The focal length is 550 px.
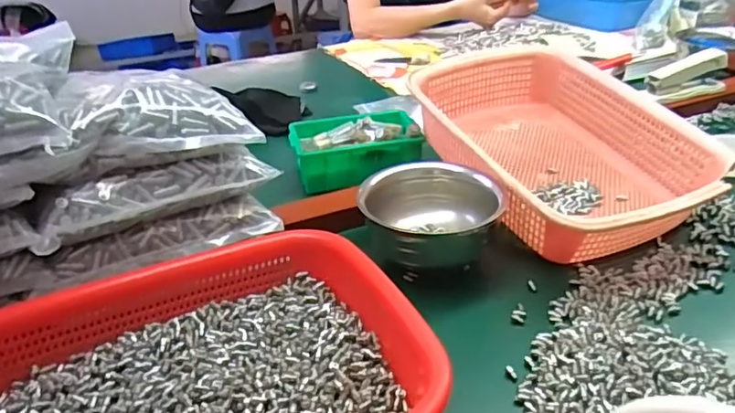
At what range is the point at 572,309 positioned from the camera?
430 mm

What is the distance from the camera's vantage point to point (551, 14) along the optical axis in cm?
117.5

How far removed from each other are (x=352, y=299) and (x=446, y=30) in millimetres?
936

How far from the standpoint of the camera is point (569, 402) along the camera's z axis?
34.9 cm

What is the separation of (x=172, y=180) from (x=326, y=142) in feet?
0.785

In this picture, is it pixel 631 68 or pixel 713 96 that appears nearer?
pixel 713 96

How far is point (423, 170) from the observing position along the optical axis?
500 mm

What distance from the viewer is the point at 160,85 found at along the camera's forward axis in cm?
42.0

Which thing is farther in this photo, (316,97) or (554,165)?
(316,97)

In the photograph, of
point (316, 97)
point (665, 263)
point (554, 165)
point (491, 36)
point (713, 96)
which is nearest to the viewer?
point (665, 263)

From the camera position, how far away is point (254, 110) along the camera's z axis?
2.612ft

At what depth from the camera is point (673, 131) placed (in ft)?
1.793

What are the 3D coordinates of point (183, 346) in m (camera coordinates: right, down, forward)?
(-0.123, 0.094, 0.370)

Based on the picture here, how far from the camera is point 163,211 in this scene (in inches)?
16.98

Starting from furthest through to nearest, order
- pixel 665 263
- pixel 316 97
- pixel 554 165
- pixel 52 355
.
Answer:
pixel 316 97 > pixel 554 165 > pixel 665 263 > pixel 52 355

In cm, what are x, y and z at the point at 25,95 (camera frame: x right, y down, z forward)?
(-22.0, -7.2, 35.6)

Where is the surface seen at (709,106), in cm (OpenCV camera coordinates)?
(47.1, -13.8, 76.1)

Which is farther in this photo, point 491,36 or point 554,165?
point 491,36

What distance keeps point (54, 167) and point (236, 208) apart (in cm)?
13.5

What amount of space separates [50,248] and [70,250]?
0.039 metres

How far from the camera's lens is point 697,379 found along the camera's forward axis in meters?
0.358

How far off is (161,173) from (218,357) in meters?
0.154

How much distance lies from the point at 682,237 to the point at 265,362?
40.0cm
